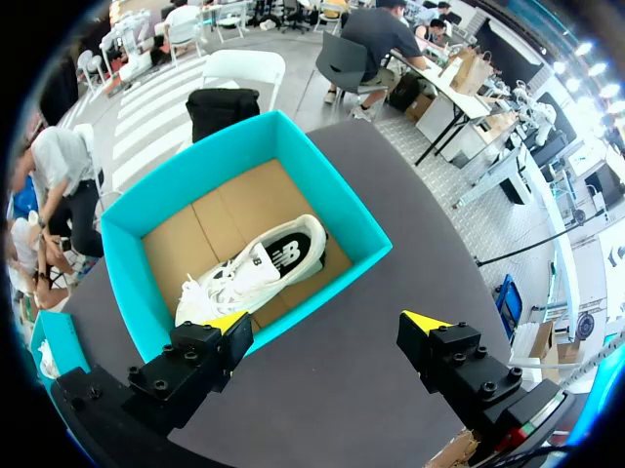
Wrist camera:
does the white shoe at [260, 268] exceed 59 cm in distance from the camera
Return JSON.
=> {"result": false}
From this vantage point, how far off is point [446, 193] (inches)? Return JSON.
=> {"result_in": 63.0}
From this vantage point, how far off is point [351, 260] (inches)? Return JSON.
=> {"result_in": 15.4}
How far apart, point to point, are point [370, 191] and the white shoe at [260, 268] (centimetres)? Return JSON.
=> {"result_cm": 31.9}
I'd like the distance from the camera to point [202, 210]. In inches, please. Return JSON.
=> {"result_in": 14.0}
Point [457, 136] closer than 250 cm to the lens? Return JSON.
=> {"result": true}
